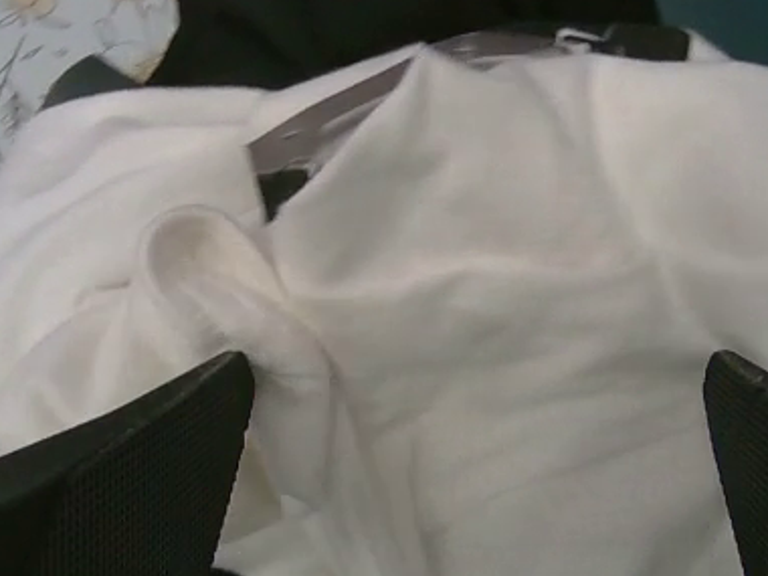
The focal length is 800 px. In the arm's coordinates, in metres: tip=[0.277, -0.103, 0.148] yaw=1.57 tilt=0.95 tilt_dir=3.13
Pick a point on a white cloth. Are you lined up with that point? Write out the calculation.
White cloth: pixel (480, 316)
Spot straight below the gripper: (476, 369)
Offset right in the image ~ 0.001 m
Offset up in the image ~ 0.010 m
Image right, in the arm's axes = (cos(yaw), sin(yaw)) = (cos(1.57), sin(1.57)) = (0.001, 1.000)
Image up, in the arm's axes = (-sin(yaw), cos(yaw)) = (-1.000, 0.001)
Move = offset right * image right + offset up * image up = 0.001 * (0.001, 1.000) + 0.010 * (-1.000, 0.001) = (-0.010, 0.001) m
Target = tip + move = (0.277, -0.103) + (-0.010, 0.001) = (0.267, -0.102) m
Length of the move = sqrt((-0.010)**2 + 0.001**2) = 0.010 m
Lined up (within 0.02 m)? 0.010 < 0.02, so yes
